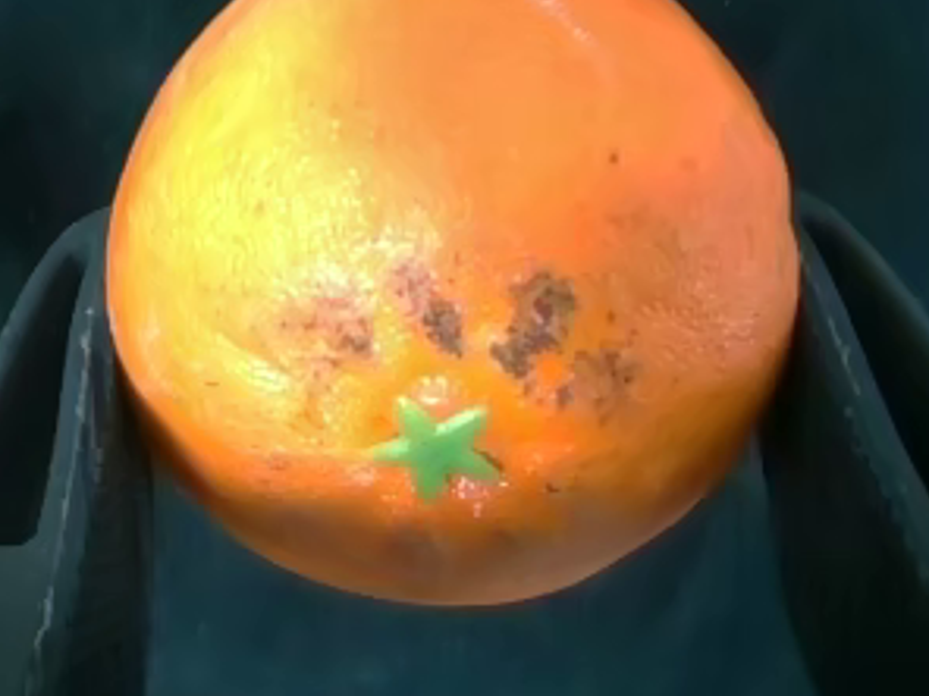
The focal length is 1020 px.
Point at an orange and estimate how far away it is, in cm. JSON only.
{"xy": [453, 255], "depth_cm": 7.8}
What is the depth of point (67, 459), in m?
0.085
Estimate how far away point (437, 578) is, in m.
0.091
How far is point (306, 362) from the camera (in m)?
0.080
